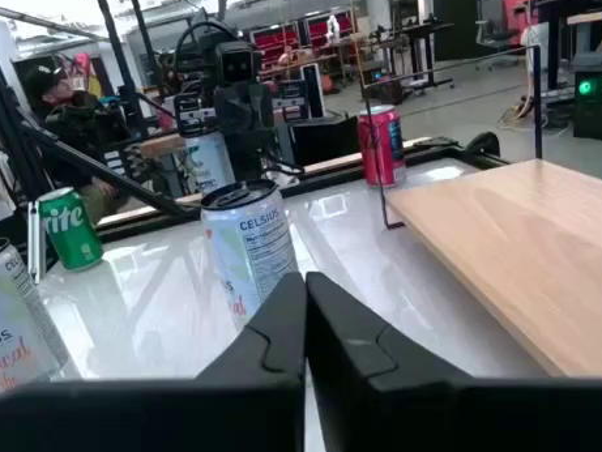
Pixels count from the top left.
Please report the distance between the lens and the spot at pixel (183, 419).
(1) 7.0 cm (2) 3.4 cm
2

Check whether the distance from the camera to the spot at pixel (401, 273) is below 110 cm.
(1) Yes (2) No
1

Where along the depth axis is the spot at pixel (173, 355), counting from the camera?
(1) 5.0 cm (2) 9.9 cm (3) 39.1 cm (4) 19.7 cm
3

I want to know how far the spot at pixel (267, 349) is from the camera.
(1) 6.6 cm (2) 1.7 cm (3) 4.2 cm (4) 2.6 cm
1

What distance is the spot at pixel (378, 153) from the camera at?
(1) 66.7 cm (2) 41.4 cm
1

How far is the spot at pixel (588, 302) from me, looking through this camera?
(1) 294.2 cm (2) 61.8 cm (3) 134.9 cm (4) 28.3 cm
4

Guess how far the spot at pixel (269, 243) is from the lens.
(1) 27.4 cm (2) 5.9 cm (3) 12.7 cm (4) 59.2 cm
1

